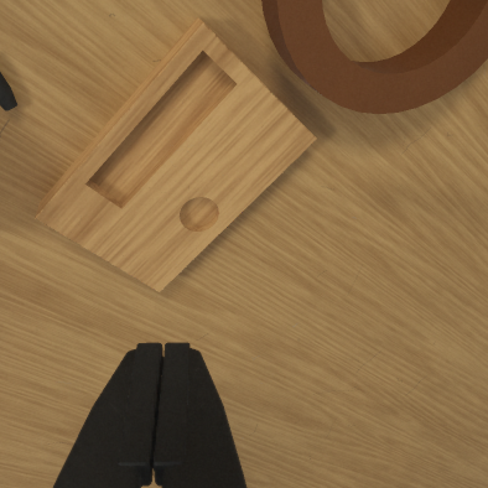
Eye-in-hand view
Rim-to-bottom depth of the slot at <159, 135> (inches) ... 0.3 in
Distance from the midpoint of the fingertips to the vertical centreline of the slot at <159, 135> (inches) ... 1.1 in
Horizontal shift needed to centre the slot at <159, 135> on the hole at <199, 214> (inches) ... 1.8 in
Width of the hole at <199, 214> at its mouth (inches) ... 0.8 in
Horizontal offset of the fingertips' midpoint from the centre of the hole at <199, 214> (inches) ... 1.1 in
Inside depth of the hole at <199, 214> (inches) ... 0.2 in
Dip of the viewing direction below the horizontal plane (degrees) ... 53°
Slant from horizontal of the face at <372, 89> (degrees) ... 0°
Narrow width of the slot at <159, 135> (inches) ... 0.8 in
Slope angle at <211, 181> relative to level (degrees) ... 0°
